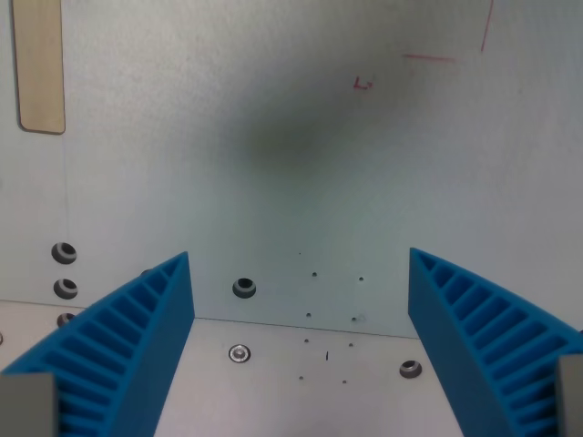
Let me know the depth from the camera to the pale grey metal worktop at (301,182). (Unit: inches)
15.6 in

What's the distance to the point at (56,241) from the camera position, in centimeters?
41.5 cm

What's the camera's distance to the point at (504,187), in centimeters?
39.9 cm

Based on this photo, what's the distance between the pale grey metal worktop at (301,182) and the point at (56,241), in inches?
7.4 in

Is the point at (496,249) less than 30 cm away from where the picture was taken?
Nope

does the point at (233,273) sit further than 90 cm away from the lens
Nope

